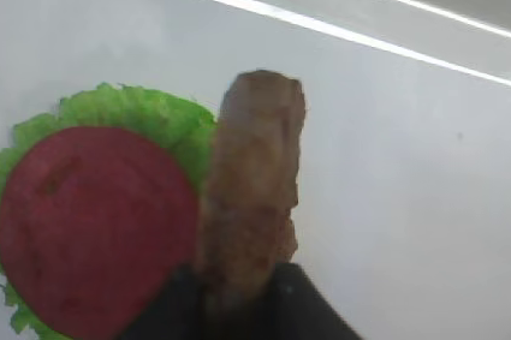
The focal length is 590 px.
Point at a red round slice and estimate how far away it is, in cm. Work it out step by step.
Pixel: (96, 216)
Edge pixels: (21, 294), (164, 152)
Apparent size = sqrt((164 - 21)**2 + (294 - 152)**2) = 202 px
Physical size ~ 7.9 cm
Distance from the camera = focal length * physical size / apparent size = 590 * 7.9 / 202 = 23.1 cm
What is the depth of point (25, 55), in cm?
24.8
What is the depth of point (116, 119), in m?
0.22
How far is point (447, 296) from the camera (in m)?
0.25
